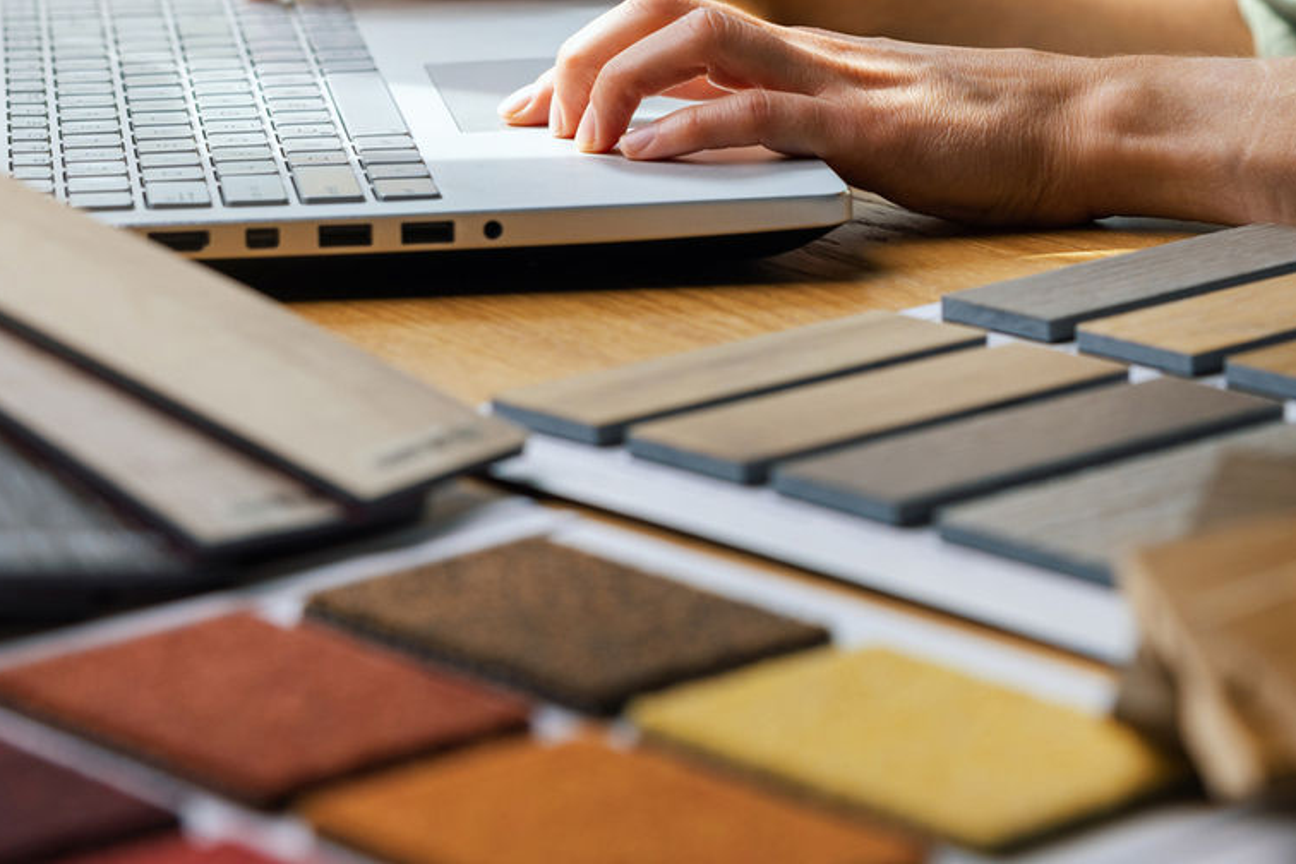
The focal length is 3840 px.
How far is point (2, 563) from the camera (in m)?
0.716
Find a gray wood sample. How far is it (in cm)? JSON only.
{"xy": [1012, 448], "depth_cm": 81.0}
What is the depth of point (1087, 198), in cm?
110.5
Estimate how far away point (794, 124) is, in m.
1.071
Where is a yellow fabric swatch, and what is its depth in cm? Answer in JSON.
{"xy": [911, 744], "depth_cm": 67.5}
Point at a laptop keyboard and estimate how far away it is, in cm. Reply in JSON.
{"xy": [199, 100], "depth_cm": 113.7}
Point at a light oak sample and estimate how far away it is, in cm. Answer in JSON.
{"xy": [863, 408], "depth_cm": 84.4}
